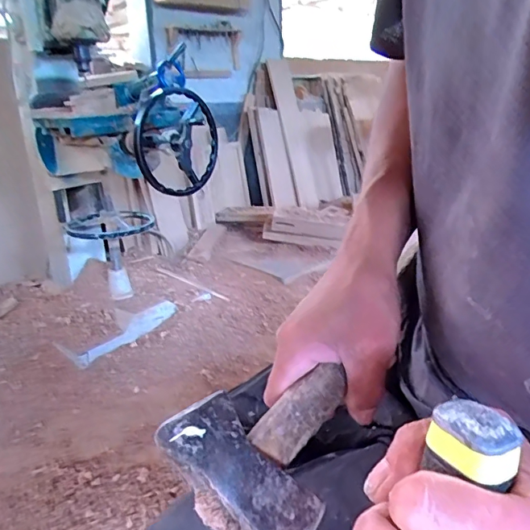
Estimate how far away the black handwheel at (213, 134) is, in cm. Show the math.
Edges: (175, 87), (175, 197)
Actual size ~ 31.2 cm
Size in the image = 197 - 87 = 110 px
Focal length ~ 470 px
Distance from the camera = focal length * actual size / size in the image = 470 * 31.2 / 110 = 133.3 cm
